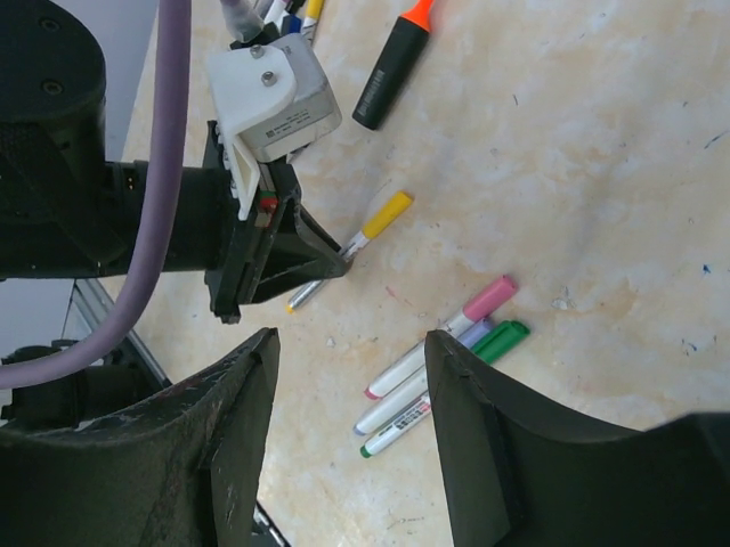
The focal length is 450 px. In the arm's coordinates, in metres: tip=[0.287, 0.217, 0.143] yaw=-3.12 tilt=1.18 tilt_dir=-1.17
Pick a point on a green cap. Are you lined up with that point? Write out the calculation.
Green cap: at (510, 333)
Going straight down, the gripper lands at: (503, 343)
Error right in the image ~ 0.004 m
Error up in the image ~ 0.006 m
Image right, in the arm's axes = (cos(yaw), sin(yaw)) = (cos(-3.12), sin(-3.12)) = (-1.000, -0.022)
Image up, in the arm's axes = (-sin(yaw), cos(yaw)) = (0.022, -1.000)
Move = error right * image right + error up * image up = 0.004 * (-1.000, -0.022) + 0.006 * (0.022, -1.000) = (-0.004, -0.006) m
Target = tip + move = (0.287, 0.217) + (-0.004, -0.006) = (0.283, 0.211) m
Distance to move = sqrt((-0.004)**2 + (-0.006)**2) = 0.007 m
Lined up (within 0.02 m)? 0.007 < 0.02, so yes
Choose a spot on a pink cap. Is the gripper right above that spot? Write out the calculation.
Pink cap: at (503, 290)
Going straight down, the gripper lands at: (503, 343)
Error right in the image ~ 0.001 m
Error up in the image ~ 0.029 m
Image right, in the arm's axes = (cos(yaw), sin(yaw)) = (cos(-3.12), sin(-3.12)) = (-1.000, -0.022)
Image up, in the arm's axes = (-sin(yaw), cos(yaw)) = (0.022, -1.000)
Move = error right * image right + error up * image up = 0.001 * (-1.000, -0.022) + 0.029 * (0.022, -1.000) = (0.000, -0.029) m
Target = tip + move = (0.287, 0.217) + (0.000, -0.029) = (0.287, 0.188) m
Distance to move = sqrt(0.000**2 + (-0.029)**2) = 0.029 m
Lined up (within 0.02 m)? 0.029 >= 0.02, so no
